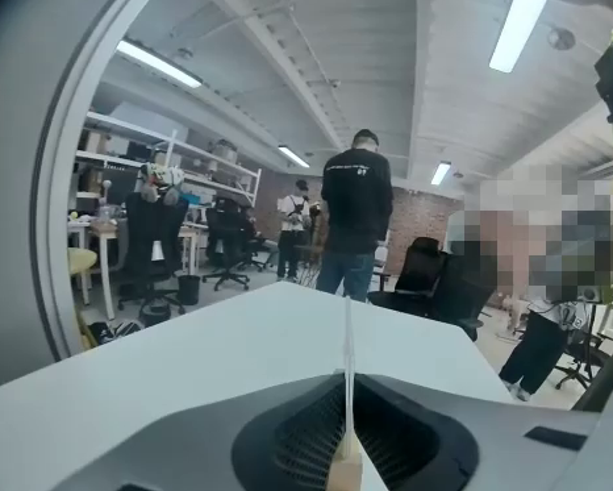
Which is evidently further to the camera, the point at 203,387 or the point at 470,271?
the point at 470,271

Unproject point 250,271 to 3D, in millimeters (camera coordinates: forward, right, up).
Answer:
(3491, -984, -445)

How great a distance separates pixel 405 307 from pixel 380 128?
301.7 centimetres

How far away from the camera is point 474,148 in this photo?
2461mm

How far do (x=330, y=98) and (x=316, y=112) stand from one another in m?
0.32

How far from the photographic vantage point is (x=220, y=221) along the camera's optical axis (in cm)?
235.0

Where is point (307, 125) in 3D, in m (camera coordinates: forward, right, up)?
(3.603, -0.059, 2.275)

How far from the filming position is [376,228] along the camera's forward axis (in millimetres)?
1135

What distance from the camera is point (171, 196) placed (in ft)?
4.61

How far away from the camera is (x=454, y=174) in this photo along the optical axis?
3.07 meters

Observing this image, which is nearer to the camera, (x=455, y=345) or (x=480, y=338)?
(x=455, y=345)

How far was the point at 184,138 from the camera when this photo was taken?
141.42 inches

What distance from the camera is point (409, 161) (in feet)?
11.43

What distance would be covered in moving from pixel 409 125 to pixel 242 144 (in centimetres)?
334.2

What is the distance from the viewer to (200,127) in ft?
11.04

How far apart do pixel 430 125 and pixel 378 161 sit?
240.1 cm

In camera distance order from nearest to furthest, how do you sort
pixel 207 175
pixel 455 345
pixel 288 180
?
1. pixel 455 345
2. pixel 207 175
3. pixel 288 180
